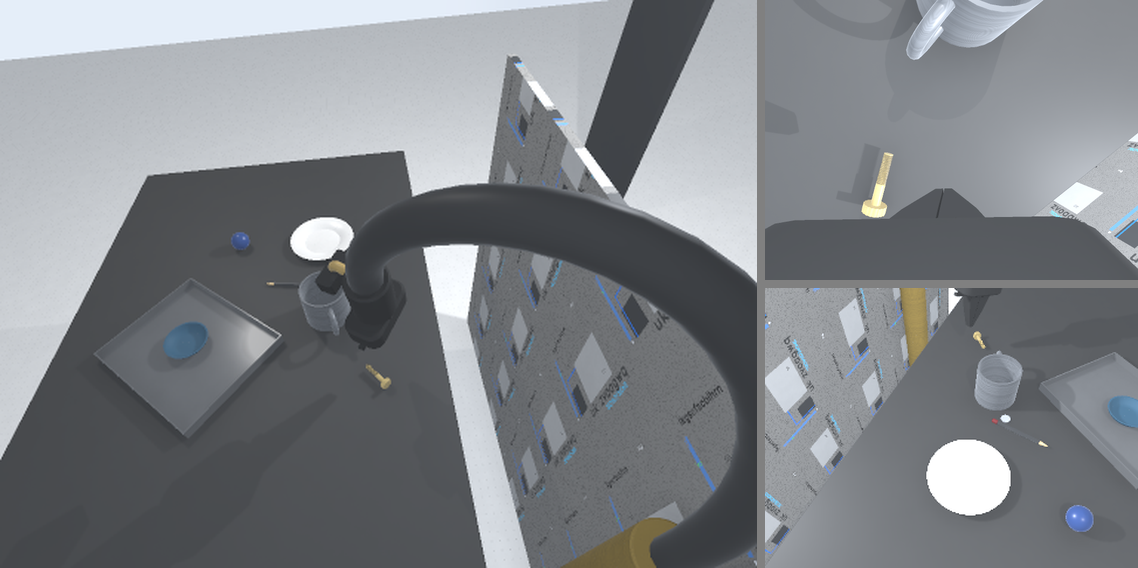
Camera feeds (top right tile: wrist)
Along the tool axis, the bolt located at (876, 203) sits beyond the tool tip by 4.5 cm.
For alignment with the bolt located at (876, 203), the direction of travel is left.
